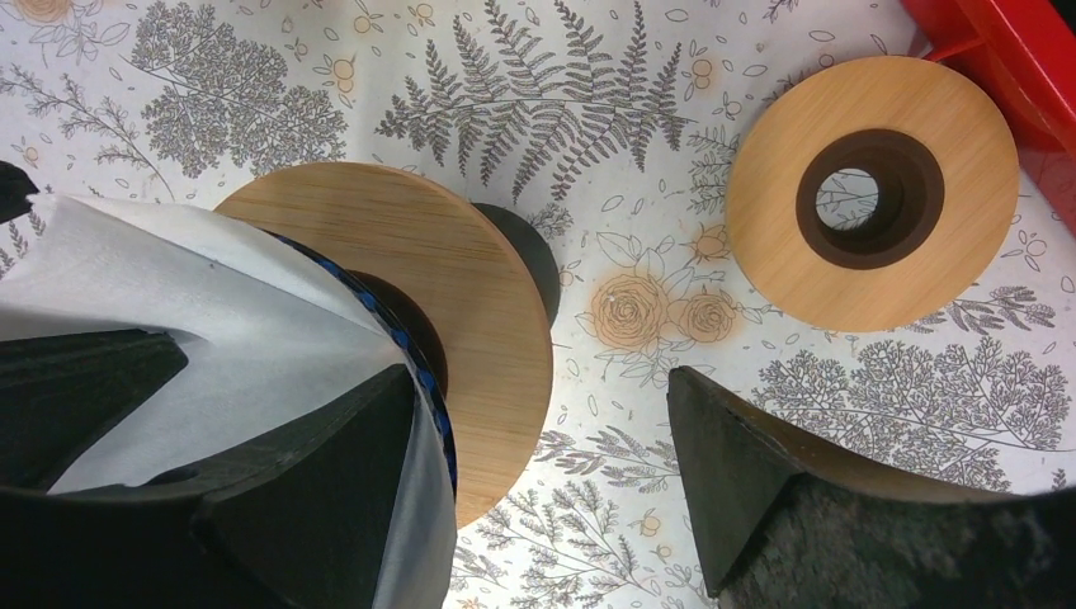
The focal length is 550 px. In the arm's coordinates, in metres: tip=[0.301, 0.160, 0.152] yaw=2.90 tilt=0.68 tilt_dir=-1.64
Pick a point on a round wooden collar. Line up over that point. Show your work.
Round wooden collar: at (364, 212)
Spot straight below the gripper: (542, 373)
Error right in the image ≈ -0.049 m
Error up in the image ≈ 0.045 m
Image right, in the arm's axes = (cos(yaw), sin(yaw)) = (cos(2.90), sin(2.90)) = (-0.971, 0.239)
Image up, in the arm's axes = (-sin(yaw), cos(yaw)) = (-0.239, -0.971)
Move = error right · image right + error up · image up = -0.049 · (-0.971, 0.239) + 0.045 · (-0.239, -0.971) = (0.037, -0.055) m
New position = tip + move = (0.301, 0.160) + (0.037, -0.055) = (0.338, 0.105) m
Length of the move = √(0.037² + (-0.055)²) = 0.066 m
Already lined up (within 0.02 m)? 0.066 ≥ 0.02, so no
